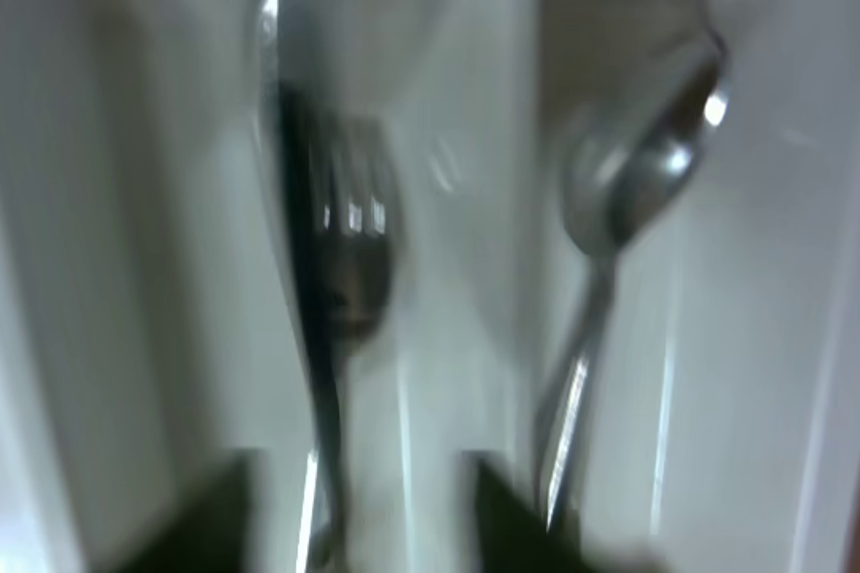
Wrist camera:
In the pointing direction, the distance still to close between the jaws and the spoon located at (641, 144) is eight centimetres.
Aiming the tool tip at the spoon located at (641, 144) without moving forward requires eight centimetres right and five centimetres up.
